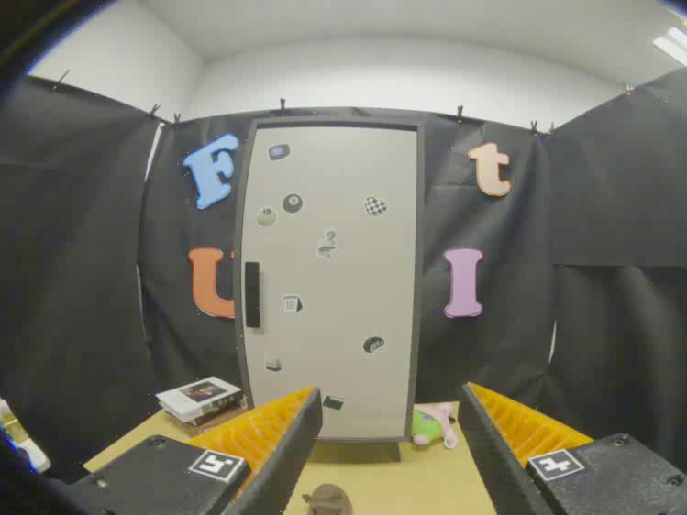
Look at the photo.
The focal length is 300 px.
The camera depth at the tan table at x=421, y=491 is 46 cm.
The z-distance from the camera to the tall light-grey shoe cabinet at x=331, y=280 is 59 cm.
Between the surface at x=435, y=197 and the dark handle at x=252, y=293, the more distant from the lens is the surface at x=435, y=197.
